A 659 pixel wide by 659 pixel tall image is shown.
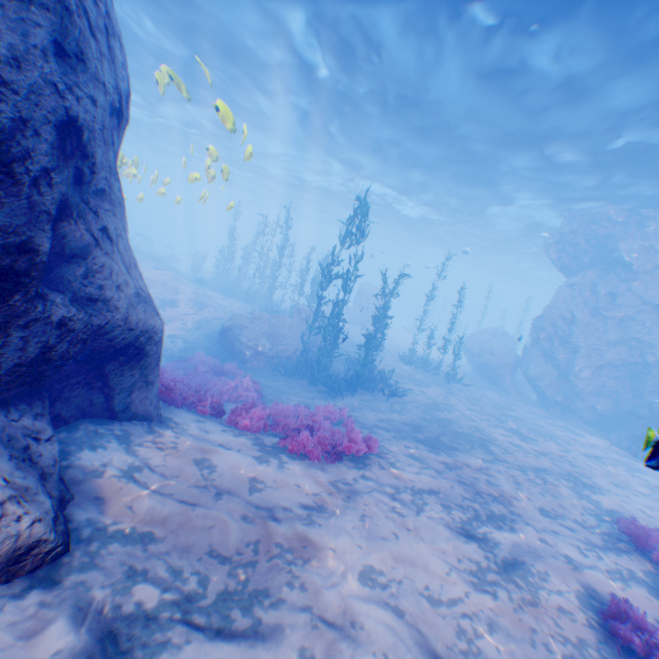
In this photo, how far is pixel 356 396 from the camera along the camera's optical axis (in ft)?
46.2

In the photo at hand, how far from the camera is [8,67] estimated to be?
2.84 metres

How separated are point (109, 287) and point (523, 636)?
23.3 feet

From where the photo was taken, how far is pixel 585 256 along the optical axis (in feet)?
69.3

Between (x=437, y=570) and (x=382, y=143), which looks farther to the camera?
(x=382, y=143)

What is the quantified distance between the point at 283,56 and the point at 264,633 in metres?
19.6

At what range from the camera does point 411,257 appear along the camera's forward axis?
65500mm

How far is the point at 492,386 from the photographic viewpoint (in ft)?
72.0

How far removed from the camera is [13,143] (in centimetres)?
292

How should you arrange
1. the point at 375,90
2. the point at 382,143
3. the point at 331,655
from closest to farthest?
the point at 331,655 < the point at 375,90 < the point at 382,143

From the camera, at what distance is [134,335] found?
5.12 meters

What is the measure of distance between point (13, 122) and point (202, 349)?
13.2 metres

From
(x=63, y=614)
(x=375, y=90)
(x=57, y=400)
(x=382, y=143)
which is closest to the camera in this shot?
(x=63, y=614)

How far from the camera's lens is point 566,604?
482 centimetres

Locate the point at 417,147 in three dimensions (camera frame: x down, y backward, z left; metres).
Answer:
(-10.99, -19.92, -5.32)

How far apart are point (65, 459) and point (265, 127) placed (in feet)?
83.3

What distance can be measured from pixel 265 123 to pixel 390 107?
10.4 meters

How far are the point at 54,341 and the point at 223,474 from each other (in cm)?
309

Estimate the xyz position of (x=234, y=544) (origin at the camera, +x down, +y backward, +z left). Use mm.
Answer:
(2698, -4141, 1197)

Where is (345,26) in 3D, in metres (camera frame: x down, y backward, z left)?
(-11.32, -12.30, -0.60)

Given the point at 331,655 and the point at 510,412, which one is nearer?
the point at 331,655

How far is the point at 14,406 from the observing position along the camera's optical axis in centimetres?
370

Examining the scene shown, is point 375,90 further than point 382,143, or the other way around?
point 382,143
